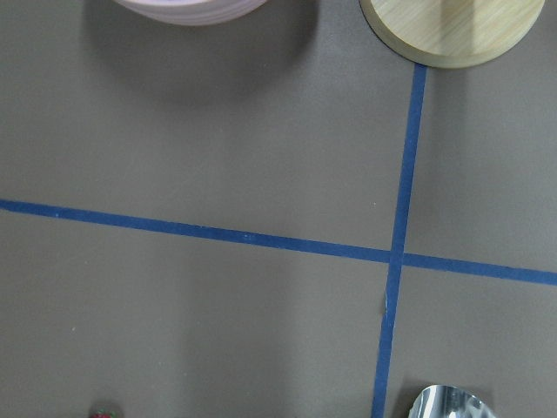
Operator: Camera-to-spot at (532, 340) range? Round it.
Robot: about 32 centimeters
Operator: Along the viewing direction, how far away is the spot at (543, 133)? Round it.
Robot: about 32 centimeters
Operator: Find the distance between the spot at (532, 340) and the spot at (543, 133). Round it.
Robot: about 17 centimeters
